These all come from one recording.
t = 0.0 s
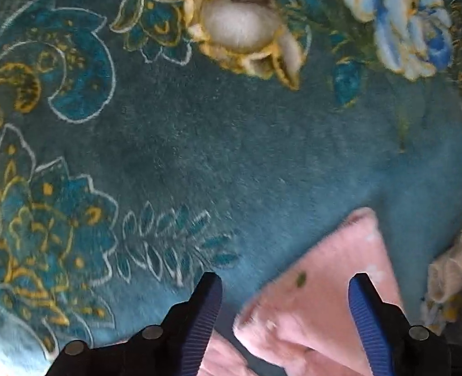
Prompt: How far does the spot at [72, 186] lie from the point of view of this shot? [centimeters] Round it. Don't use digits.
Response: seventeen centimetres

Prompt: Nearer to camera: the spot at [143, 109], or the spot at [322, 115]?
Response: the spot at [143, 109]

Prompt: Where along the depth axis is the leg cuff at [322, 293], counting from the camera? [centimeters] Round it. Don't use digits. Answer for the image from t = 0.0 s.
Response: twenty-two centimetres

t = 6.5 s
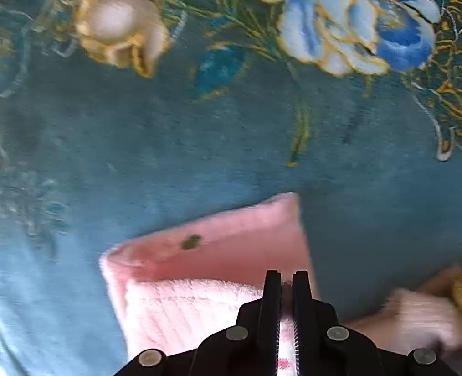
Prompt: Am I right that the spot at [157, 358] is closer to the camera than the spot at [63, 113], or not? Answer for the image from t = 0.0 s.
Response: yes

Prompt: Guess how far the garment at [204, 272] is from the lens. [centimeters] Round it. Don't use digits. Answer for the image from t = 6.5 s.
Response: twenty-one centimetres

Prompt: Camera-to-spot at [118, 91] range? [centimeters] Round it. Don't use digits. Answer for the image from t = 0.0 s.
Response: seventeen centimetres

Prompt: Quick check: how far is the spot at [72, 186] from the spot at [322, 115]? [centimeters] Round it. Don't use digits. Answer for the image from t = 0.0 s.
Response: twenty centimetres

